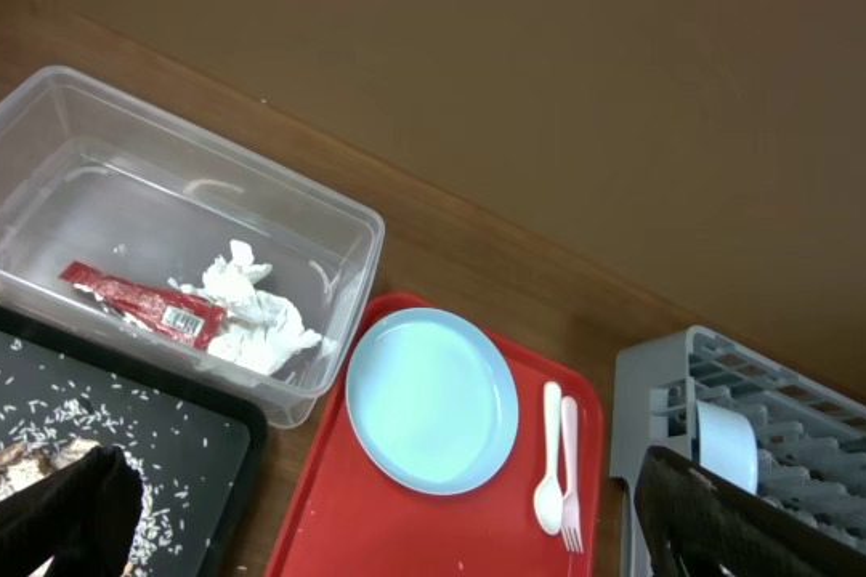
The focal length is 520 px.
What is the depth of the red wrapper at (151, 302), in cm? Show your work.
Actual size ≈ 13.7 cm
Edges: (69, 264), (216, 332)
Apparent size = sqrt((216 - 69)^2 + (332 - 264)^2) = 162 px
Depth = focal length * actual size / apparent size = 520 * 13.7 / 162 = 44.0 cm
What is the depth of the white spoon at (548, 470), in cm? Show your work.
Actual size ≈ 15.5 cm
Edges: (548, 382), (548, 534)
Apparent size = 534 - 382 = 152 px
Depth = focal length * actual size / apparent size = 520 * 15.5 / 152 = 53.0 cm
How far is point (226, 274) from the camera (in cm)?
47.2
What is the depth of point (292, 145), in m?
0.60
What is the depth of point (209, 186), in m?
0.51
